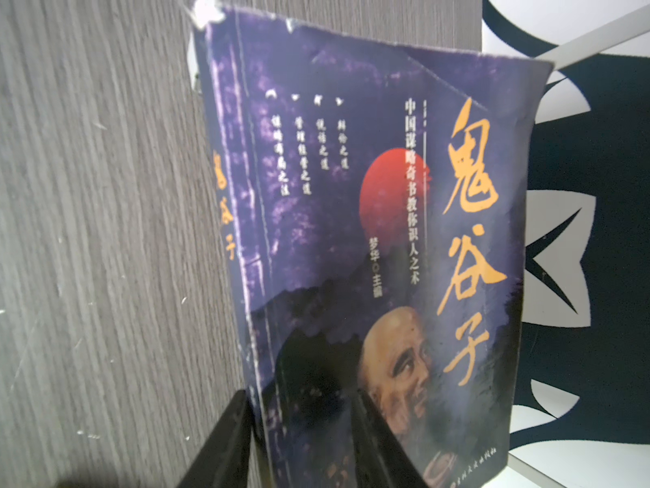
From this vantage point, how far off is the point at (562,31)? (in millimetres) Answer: Roughly 244 mm from the viewpoint.
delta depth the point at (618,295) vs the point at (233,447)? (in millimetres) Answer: The point at (618,295) sits 173 mm further back.
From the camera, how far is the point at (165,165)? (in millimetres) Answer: 120 mm from the camera.
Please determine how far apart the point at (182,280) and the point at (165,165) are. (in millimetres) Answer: Approximately 51 mm.
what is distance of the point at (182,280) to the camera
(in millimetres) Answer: Somewhere near 127 mm.
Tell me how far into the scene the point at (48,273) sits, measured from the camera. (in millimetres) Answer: 100 mm or so.
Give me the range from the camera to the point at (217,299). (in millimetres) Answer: Somewhere near 137 mm.
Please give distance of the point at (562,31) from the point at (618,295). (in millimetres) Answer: The distance is about 209 mm.
